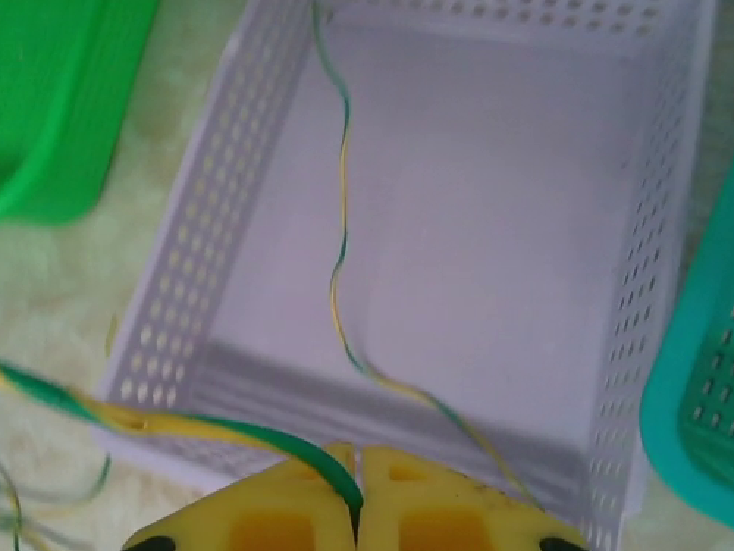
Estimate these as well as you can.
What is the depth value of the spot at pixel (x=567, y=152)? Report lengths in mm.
367 millimeters
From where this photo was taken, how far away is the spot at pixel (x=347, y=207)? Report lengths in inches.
15.0 inches
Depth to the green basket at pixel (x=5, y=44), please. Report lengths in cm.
47.0 centimeters
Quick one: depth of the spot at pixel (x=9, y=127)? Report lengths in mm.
445 millimeters
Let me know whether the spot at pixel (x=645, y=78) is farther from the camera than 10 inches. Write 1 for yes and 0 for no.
1
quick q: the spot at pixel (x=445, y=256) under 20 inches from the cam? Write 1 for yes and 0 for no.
1
